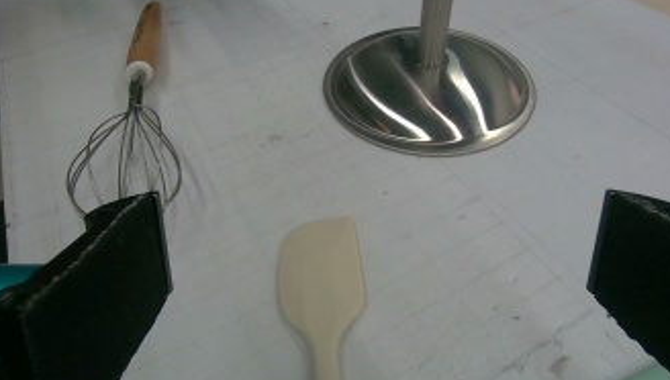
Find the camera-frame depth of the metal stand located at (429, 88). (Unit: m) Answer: The depth is 0.303 metres.
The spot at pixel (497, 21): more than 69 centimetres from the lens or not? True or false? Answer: False.
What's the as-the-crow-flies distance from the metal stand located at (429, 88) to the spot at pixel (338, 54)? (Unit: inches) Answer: approx 3.3 inches
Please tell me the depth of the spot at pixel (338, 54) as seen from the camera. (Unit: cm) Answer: That's 34.4 centimetres.
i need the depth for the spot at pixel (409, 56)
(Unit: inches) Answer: I'd say 13.0 inches.
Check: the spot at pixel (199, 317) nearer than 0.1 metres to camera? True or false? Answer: False.
